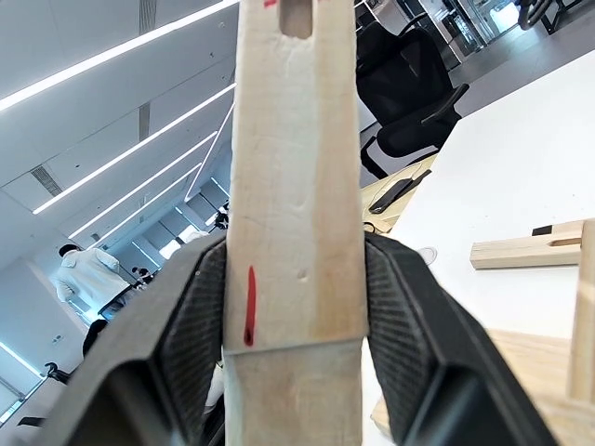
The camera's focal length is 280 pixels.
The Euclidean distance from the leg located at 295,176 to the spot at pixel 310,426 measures 2.7 in.
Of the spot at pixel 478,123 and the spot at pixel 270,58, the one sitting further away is the spot at pixel 478,123.
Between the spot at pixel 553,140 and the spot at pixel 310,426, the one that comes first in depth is the spot at pixel 310,426.
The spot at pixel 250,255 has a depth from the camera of 3.0 in.
